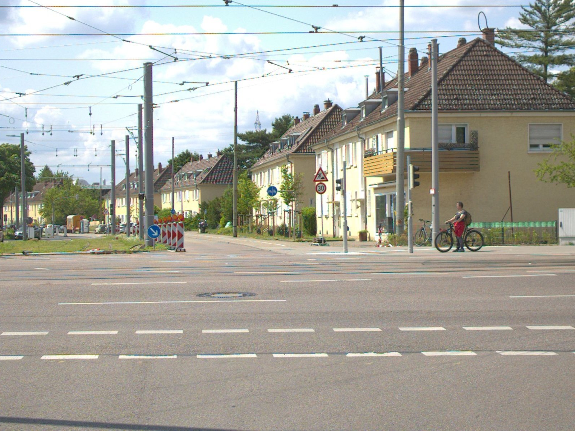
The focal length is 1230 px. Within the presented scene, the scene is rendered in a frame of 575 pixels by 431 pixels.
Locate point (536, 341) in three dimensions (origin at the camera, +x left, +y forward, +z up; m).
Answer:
(-2.53, 12.59, -1.27)

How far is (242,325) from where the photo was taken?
44.9 ft

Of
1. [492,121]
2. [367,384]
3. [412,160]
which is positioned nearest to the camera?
[367,384]

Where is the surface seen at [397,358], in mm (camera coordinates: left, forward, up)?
(-1005, 11276, -1302)

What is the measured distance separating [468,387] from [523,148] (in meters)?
51.2

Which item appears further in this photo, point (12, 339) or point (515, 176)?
point (515, 176)

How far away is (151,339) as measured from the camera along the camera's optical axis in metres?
12.6

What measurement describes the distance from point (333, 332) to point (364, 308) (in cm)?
251

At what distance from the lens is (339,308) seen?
1537cm

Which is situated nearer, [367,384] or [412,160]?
[367,384]

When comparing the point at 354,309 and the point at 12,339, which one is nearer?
the point at 12,339

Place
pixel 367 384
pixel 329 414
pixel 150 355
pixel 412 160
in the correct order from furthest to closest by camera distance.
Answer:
pixel 412 160, pixel 150 355, pixel 367 384, pixel 329 414

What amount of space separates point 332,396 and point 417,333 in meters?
3.87

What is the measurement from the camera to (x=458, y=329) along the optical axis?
13.3 meters

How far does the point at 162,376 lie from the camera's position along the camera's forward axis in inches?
401

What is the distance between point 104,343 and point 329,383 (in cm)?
318

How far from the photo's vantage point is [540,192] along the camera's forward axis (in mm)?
59937

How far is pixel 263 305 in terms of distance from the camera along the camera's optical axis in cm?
1584

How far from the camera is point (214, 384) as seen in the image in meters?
9.86

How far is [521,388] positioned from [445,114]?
1973 inches

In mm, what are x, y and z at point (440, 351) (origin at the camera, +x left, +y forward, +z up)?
(-1461, 11791, -1293)

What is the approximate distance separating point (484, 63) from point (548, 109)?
4186 millimetres

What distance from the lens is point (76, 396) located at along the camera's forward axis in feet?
30.3
